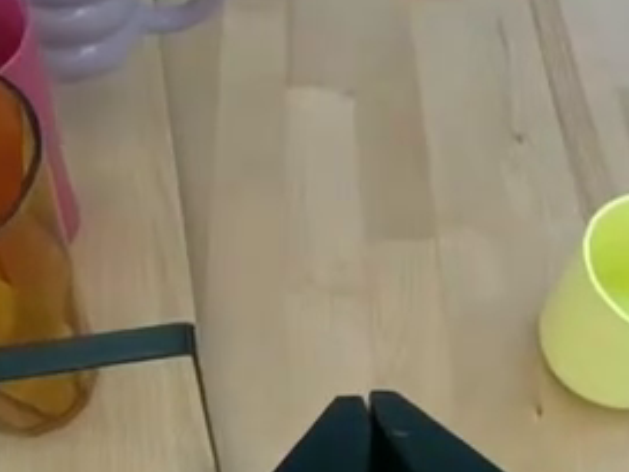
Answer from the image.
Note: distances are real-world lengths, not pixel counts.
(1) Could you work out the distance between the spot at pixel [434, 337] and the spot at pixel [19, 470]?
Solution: 23.3 cm
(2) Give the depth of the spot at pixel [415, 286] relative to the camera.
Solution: 44.9 cm
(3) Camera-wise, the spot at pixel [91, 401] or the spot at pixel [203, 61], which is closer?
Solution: the spot at pixel [91, 401]
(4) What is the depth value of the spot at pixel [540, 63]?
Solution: 57.5 cm
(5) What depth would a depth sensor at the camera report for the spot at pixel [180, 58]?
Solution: 55.3 cm
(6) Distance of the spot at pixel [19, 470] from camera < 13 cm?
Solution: no
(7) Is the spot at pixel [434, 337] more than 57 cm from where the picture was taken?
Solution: no
